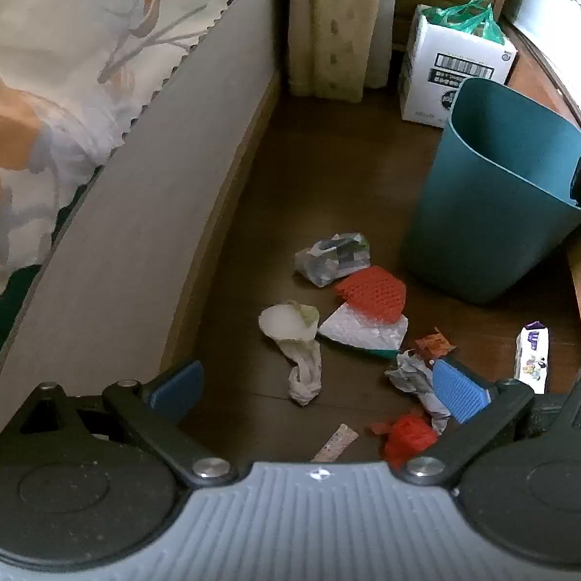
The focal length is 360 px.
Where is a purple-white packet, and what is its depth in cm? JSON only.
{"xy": [534, 353], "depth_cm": 47.7}
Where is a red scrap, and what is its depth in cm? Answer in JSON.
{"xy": [408, 438], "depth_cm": 41.7}
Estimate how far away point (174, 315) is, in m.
0.434
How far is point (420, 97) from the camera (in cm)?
73.1
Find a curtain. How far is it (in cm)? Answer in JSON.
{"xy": [337, 23], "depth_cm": 60.5}
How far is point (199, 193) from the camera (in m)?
0.460
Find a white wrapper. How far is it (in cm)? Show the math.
Pixel: (367, 331)
Edge pixels: (325, 320), (404, 336)
Size in the image = √((404 - 325)² + (336 - 320)²) = 81 px
Physical size ≈ 12.0 cm
Distance = focal length × physical size / size in the image = 360 × 12.0 / 81 = 53.3 cm
